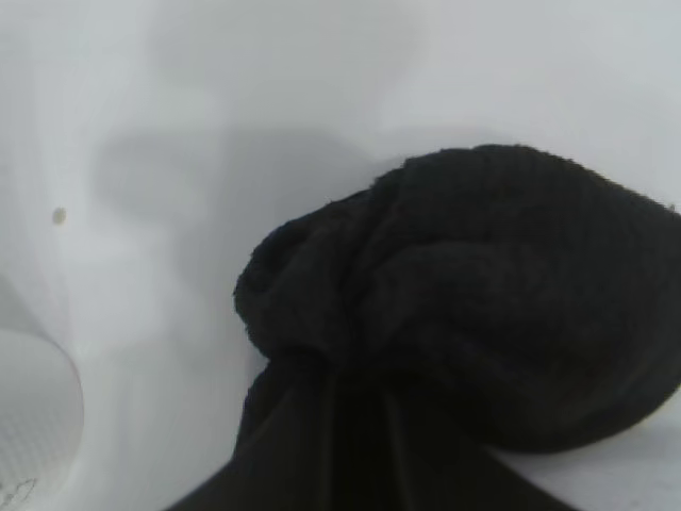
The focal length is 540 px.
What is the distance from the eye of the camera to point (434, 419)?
86mm

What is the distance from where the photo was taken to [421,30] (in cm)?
16.8

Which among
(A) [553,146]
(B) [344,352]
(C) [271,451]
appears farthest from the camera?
(A) [553,146]

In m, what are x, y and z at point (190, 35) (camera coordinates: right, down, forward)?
(-0.054, -0.073, 0.192)

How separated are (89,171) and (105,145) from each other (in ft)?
0.036

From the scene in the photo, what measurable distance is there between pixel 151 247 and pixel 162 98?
2.05 inches

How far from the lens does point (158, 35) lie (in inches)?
7.73

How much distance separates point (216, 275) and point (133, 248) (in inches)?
1.30

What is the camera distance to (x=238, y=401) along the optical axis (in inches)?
6.38

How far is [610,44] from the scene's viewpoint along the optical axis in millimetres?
155

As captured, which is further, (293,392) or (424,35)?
(424,35)

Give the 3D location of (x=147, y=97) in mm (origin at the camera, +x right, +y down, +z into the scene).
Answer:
(-68, -51, 191)

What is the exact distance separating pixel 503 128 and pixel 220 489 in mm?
121

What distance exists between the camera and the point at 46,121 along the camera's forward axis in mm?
202

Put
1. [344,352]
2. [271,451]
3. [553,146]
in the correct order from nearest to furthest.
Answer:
[271,451] < [344,352] < [553,146]

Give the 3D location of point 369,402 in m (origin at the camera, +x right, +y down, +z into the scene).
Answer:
(0.005, 0.029, 0.100)

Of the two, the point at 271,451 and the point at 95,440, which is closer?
the point at 271,451

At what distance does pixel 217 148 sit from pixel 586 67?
113 mm

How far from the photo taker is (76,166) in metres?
0.194

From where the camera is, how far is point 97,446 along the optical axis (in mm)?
174

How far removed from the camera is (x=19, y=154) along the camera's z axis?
0.666ft

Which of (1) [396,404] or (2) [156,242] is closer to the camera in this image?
(1) [396,404]

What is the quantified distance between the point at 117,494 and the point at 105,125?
12.2cm
